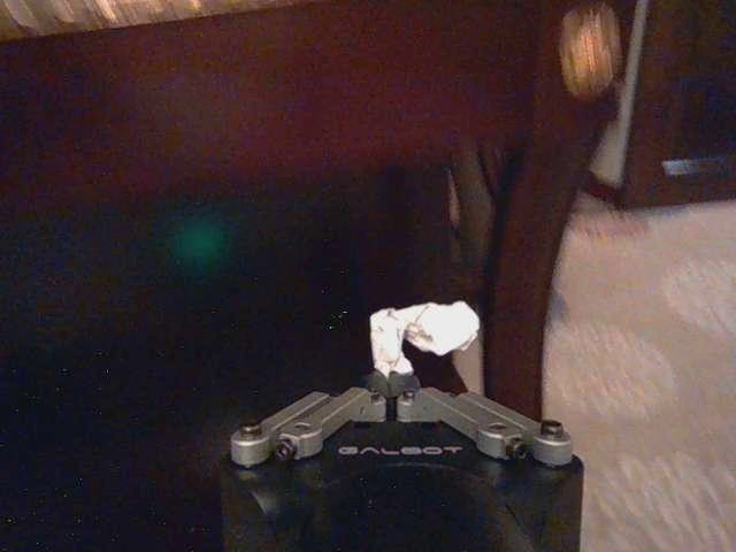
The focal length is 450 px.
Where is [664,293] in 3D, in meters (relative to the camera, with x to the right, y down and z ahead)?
(0.826, 0.040, 1.224)

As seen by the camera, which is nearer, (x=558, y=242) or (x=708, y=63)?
(x=558, y=242)

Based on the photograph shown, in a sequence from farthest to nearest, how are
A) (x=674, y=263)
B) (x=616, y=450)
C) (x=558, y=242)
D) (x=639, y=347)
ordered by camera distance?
(x=674, y=263)
(x=639, y=347)
(x=616, y=450)
(x=558, y=242)

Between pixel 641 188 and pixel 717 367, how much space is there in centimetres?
92.0

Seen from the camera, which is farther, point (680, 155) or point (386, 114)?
point (680, 155)

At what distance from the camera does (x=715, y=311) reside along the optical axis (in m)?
1.133

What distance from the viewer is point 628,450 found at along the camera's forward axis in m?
0.810

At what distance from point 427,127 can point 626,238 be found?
1.494 m

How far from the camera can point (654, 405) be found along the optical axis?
2.942 feet

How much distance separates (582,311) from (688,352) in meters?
0.252

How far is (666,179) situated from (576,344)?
0.976m

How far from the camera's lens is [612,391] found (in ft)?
3.080

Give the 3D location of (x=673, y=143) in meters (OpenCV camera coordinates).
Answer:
(1.112, -0.488, 1.597)

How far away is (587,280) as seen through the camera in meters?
1.332

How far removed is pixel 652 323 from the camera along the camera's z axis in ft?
3.672

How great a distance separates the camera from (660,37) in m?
1.458

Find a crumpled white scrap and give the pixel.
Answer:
(422, 329)

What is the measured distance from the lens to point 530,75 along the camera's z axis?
12.24 inches
